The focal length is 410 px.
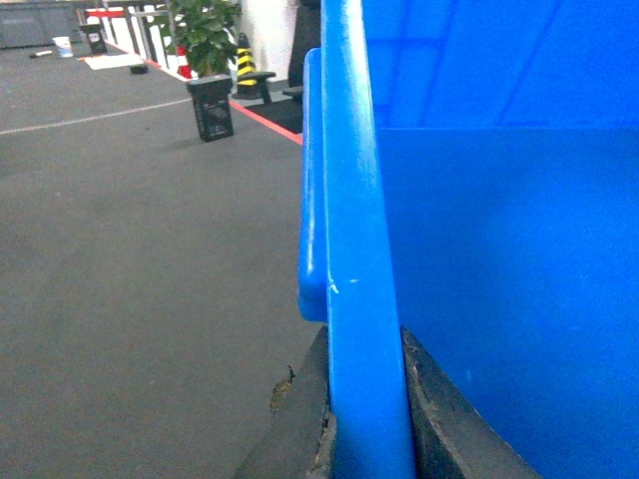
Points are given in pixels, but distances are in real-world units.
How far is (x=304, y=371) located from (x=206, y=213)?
0.672m

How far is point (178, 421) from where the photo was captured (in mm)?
375

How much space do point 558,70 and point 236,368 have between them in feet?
1.274

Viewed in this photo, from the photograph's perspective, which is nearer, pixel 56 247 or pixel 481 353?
pixel 481 353

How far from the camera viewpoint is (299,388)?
80mm

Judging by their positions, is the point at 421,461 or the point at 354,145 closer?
the point at 421,461

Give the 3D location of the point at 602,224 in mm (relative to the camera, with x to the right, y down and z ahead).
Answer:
(191, -18, 283)

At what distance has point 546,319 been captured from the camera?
25.7cm

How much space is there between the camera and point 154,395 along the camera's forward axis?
398 mm

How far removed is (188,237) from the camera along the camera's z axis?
656mm

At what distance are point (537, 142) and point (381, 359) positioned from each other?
30.6cm

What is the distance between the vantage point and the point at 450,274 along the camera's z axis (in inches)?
10.78

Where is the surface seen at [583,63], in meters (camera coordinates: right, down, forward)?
(0.174, -0.128, 0.276)

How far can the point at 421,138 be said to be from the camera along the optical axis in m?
0.314

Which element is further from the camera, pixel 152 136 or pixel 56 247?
pixel 152 136

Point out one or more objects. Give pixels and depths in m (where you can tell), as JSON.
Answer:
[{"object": "black crate", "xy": [212, 108], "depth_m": 0.968}, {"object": "potted plant", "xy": [206, 29]}]

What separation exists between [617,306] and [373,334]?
242mm

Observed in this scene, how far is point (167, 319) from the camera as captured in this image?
0.491 metres
